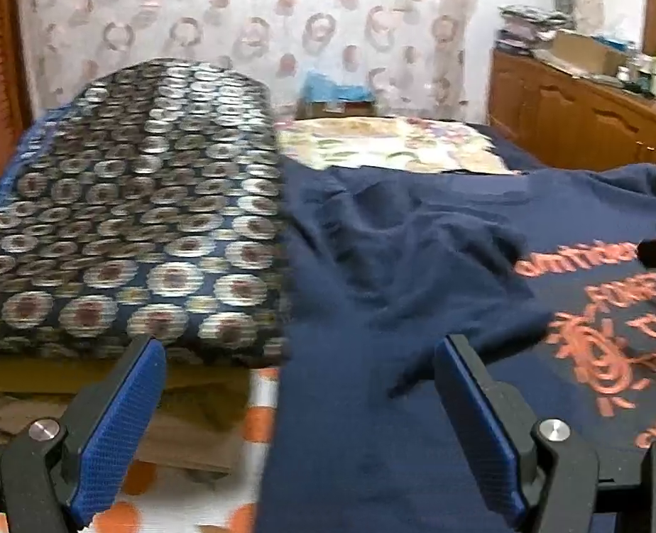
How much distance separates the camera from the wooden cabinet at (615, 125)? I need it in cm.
139.4 cm
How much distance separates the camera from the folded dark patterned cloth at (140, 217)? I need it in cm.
19.1 cm
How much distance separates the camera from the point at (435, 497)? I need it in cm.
15.8 cm
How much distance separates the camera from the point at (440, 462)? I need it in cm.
17.2 cm
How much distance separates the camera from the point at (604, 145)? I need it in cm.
147.4 cm
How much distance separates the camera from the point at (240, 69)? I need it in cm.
186.6 cm
